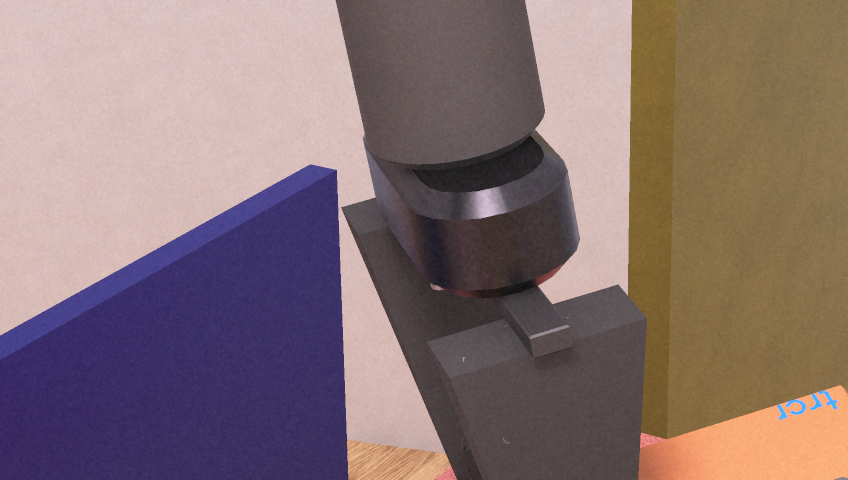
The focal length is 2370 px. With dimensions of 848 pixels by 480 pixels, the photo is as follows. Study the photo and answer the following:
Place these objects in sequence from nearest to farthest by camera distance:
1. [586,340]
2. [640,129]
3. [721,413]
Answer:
[586,340], [640,129], [721,413]

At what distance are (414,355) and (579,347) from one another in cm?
9.7

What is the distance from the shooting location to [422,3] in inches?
21.09

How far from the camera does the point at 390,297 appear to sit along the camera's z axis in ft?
2.04

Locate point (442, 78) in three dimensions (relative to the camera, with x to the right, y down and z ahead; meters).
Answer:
(0.004, -0.037, 0.544)

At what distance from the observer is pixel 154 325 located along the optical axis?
133.3 cm

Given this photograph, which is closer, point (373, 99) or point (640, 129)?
point (373, 99)

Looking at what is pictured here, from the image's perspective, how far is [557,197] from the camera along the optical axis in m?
0.55

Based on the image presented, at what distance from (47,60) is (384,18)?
2593 mm

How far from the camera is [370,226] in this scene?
0.62 metres

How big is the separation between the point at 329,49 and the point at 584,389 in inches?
95.06

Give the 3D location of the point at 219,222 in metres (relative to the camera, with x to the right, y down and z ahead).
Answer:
(-0.120, -0.010, 1.389)

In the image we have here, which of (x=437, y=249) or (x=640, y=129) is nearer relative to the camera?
(x=437, y=249)

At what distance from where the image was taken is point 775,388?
1887mm

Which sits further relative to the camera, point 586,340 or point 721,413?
point 721,413

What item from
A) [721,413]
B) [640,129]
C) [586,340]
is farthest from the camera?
[721,413]

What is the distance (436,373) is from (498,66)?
0.12 m

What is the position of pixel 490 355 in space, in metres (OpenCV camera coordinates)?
(0.015, 0.026, 0.542)

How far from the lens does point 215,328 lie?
138.5cm

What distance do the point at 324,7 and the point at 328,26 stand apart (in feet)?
0.08

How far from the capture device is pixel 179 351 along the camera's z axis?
1.36 meters

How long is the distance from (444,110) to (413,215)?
0.03 metres

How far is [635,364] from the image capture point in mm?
549
